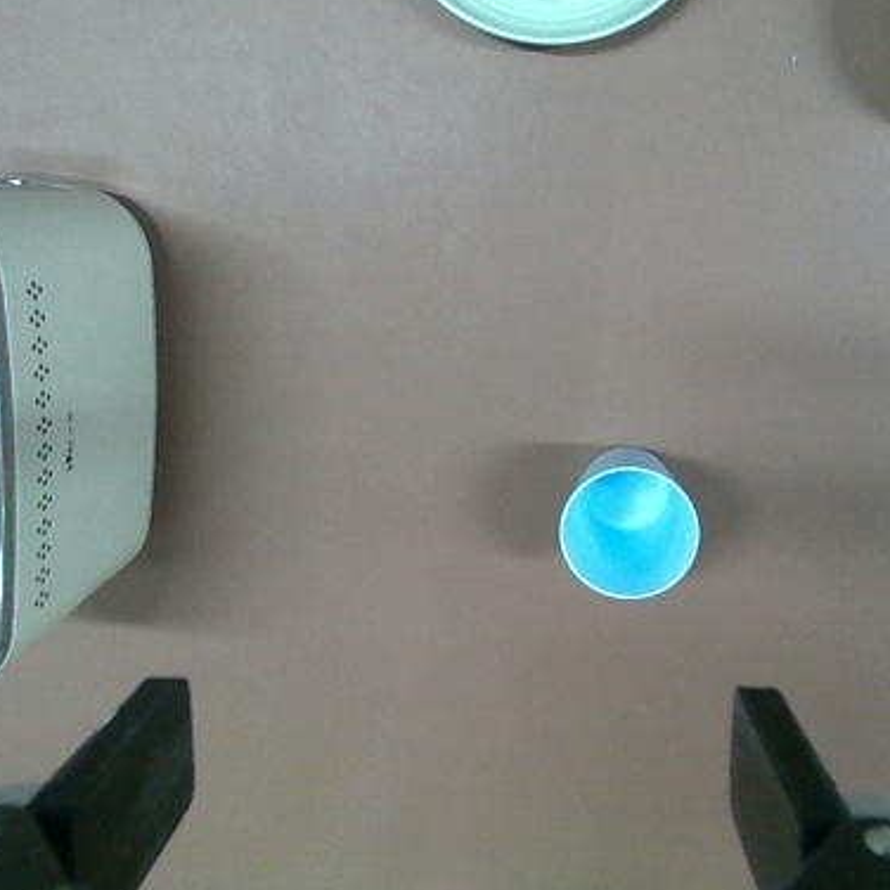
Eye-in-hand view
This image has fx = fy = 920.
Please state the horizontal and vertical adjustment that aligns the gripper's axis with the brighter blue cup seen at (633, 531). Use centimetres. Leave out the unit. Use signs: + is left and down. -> (-8.1, 6.5)
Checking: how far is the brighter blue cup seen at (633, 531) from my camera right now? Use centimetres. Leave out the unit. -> 58.3
